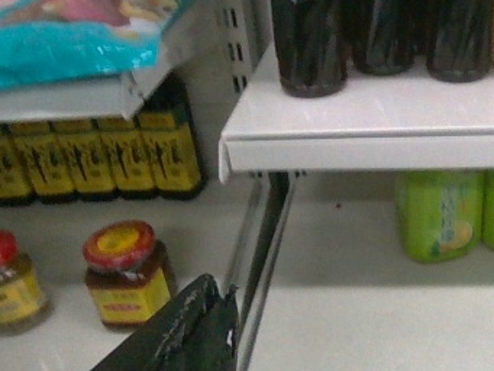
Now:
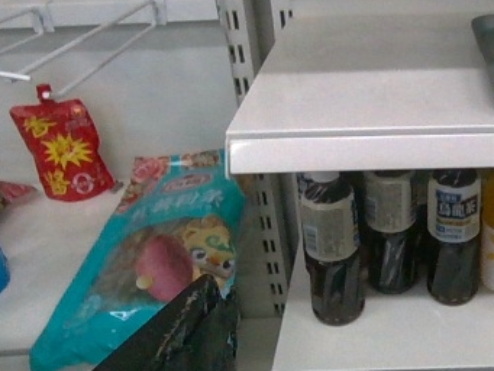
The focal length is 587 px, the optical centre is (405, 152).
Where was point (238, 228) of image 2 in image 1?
[192, 4]
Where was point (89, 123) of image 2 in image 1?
out of view
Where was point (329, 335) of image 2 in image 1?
[301, 106]
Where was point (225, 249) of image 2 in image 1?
out of view
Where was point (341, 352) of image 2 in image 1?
[315, 118]
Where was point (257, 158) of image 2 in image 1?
out of view
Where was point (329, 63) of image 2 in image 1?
out of view
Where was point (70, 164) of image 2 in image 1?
out of view
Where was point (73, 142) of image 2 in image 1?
out of view
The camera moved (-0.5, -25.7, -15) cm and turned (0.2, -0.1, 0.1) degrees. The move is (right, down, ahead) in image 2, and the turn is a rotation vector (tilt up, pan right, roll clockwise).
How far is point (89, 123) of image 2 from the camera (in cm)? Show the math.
In image 1: out of view, so can't triangulate
Depth ≈ 82.5 cm
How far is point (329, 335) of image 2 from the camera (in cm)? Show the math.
In image 1: (301, 106)
Lens distortion: small
Corrected for the turn = (301, 106) rotated by (-0.2, 0.1, -0.1) degrees = (302, 108)
Shift in y = 108 - 335 = -227 px
Pixels from centre = 108 - 152 = -44 px
Depth = (focal length · move down - pixels from centre · move ahead) / shift = (587 · (-25.7) - (-44) · (-15)) / (-227) = (-15085.9 - 660) / (-227) = -15745.9 / (-227) = 69.4 cm
